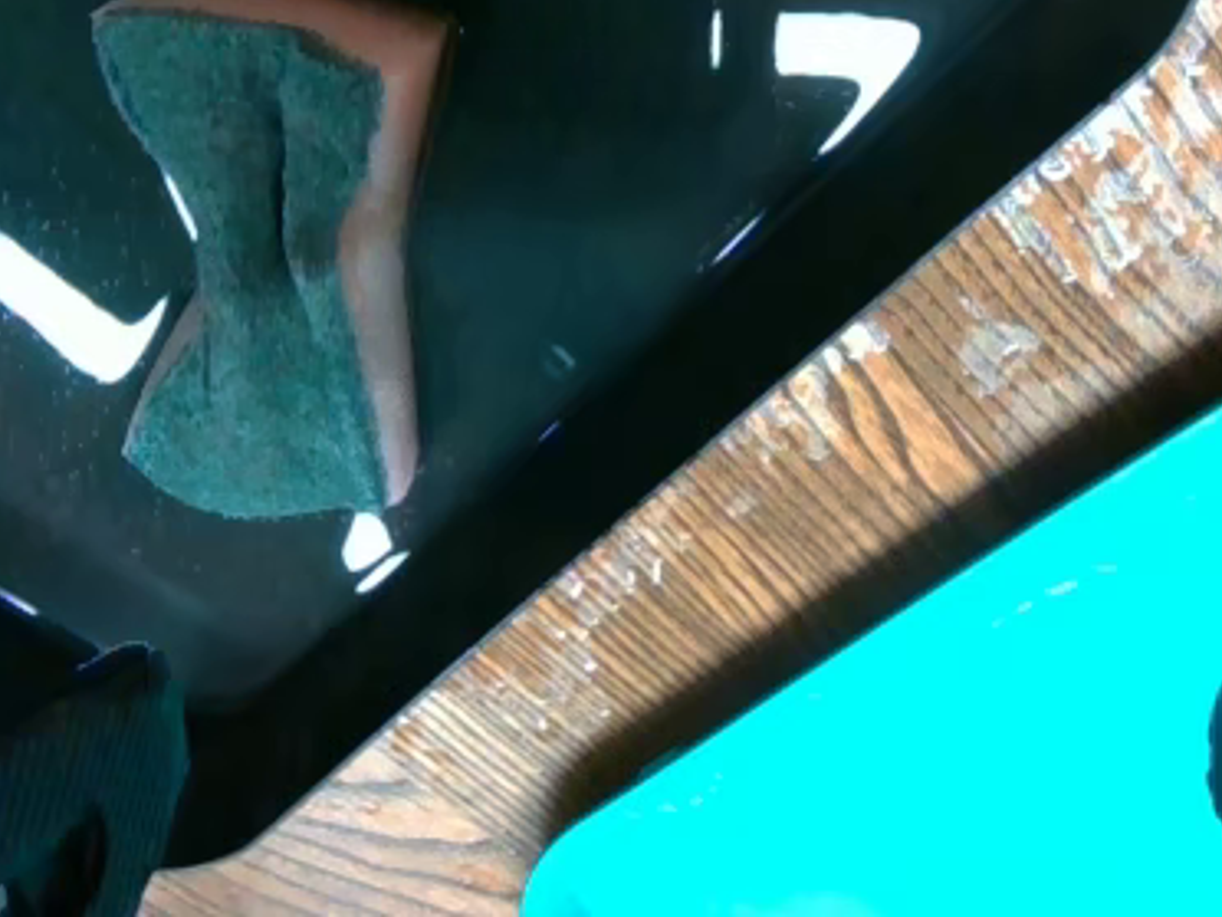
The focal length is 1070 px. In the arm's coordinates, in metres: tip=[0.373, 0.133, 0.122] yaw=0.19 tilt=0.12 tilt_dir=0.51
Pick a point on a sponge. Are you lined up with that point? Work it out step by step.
Sponge: at (271, 77)
Going straight down, the gripper lands at: (627, 240)
Offset right in the picture: about -0.055 m
Offset up in the picture: about 0.038 m
Picture right, in the arm's axes = (cos(yaw), sin(yaw)) = (cos(0.19), sin(0.19)) = (0.982, 0.189)
Picture up, in the arm's axes = (-sin(yaw), cos(yaw)) = (-0.189, 0.982)
Move = offset right * picture right + offset up * picture up = -0.055 * (0.982, 0.189) + 0.038 * (-0.189, 0.982) = (-0.061, 0.027) m
Target = tip + move = (0.373, 0.133) + (-0.061, 0.027) = (0.312, 0.160) m
Length of the move = sqrt((-0.061)^2 + 0.027^2) = 0.067 m
Lined up (within 0.02 m)? 0.067 >= 0.02, so no
